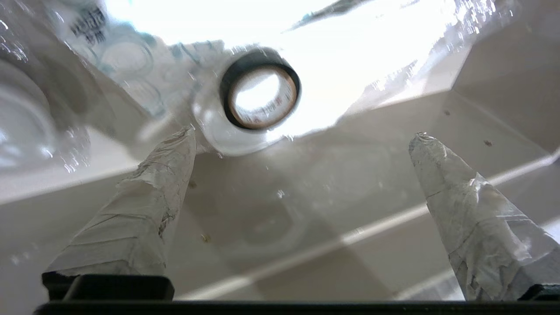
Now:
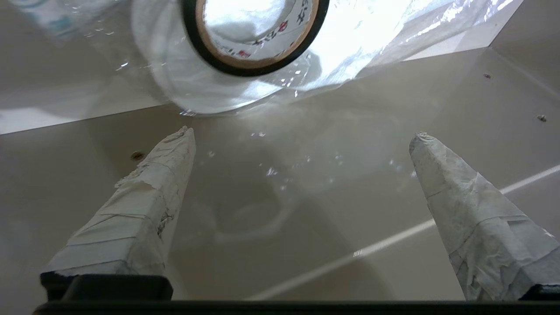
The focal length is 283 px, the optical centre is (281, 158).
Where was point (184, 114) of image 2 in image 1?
[222, 157]
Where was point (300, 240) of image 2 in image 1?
[302, 237]
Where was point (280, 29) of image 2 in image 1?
[278, 104]
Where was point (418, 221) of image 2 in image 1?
[388, 222]
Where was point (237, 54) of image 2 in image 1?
[253, 121]
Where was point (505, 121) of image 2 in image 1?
[461, 147]
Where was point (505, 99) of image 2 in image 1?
[462, 130]
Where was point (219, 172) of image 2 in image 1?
[246, 195]
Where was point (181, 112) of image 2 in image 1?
[220, 156]
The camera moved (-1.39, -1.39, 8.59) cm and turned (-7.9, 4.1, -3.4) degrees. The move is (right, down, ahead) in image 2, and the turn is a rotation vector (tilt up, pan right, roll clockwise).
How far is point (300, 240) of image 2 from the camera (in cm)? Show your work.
Match in image 1: (302, 237)
Lens distortion: small
Without the rotation = (302, 237) rotated by (7.9, -4.1, 3.4) degrees = (278, 197)
Shift in y = 197 - 240 = -43 px
Pixels from centre = 197 - 158 = 39 px
Depth = (focal length × move down - pixels from centre × move ahead) / shift = (283 × (-1.39) - 39 × 8.59) / (-43) = (-393.37 - 335.01) / (-43) = -728.38 / (-43) = 16.9 cm
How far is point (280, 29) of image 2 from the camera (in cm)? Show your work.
Match in image 1: (278, 104)
Lens distortion: small
Without the rotation = (278, 104) rotated by (7.9, -4.1, 3.4) degrees = (262, 61)
Shift in y = 61 - 29 = 32 px
Pixels from centre = 61 - 158 = -97 px
Depth = (focal length × move down - pixels from centre × move ahead) / shift = (283 × (-1.39) - (-97) × 8.59) / 32 = (-393.37 - (-833.23)) / 32 = 439.86 / 32 = 13.7 cm
